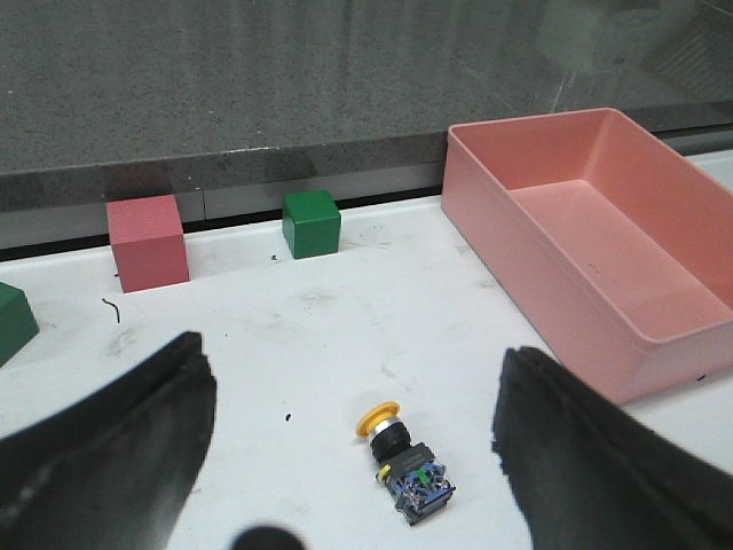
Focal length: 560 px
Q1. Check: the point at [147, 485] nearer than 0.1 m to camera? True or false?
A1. True.

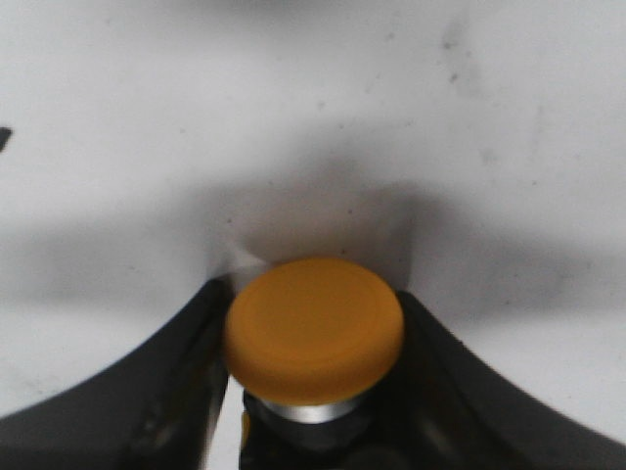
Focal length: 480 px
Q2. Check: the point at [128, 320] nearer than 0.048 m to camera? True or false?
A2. False.

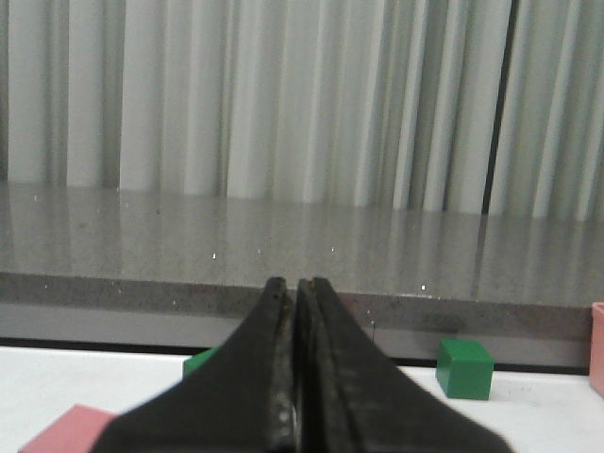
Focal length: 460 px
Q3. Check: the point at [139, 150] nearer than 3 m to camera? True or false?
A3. True.

